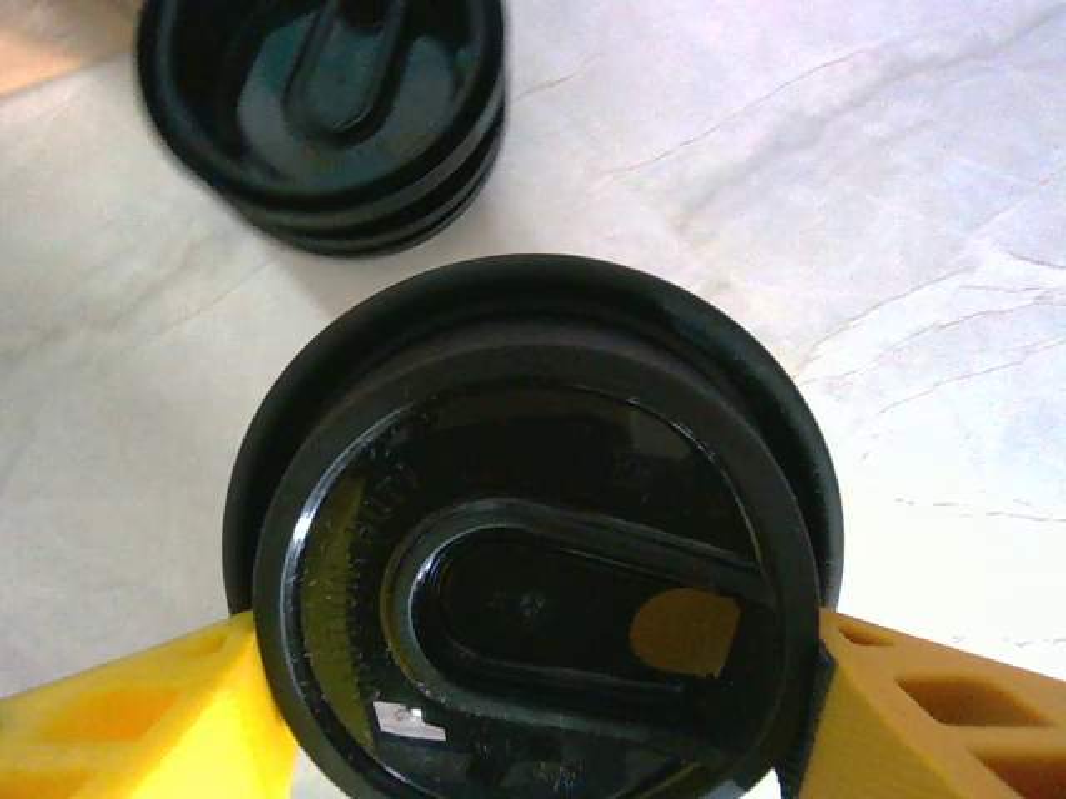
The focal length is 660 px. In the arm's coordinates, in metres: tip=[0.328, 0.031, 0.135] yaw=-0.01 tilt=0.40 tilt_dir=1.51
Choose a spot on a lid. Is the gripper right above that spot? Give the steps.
Lid: pixel (327, 115)
Spot straight below the gripper: (535, 648)
Offset right in the picture ≈ -0.051 m
Offset up in the picture ≈ 0.106 m
Picture right, in the arm's axes = (cos(yaw), sin(yaw)) = (cos(-0.01), sin(-0.01)) = (1.000, -0.010)
Picture up, in the arm's axes = (-sin(yaw), cos(yaw)) = (0.010, 1.000)
Move = offset right * picture right + offset up * picture up = -0.051 * (1.000, -0.010) + 0.106 * (0.010, 1.000) = (-0.050, 0.107) m
Goal = tip + move = (0.328, 0.031) + (-0.050, 0.107) = (0.278, 0.138) m
Length of the move = sqrt((-0.050)^2 + 0.107^2) = 0.118 m
Lined up (within 0.02 m)? 0.118 >= 0.02, so no
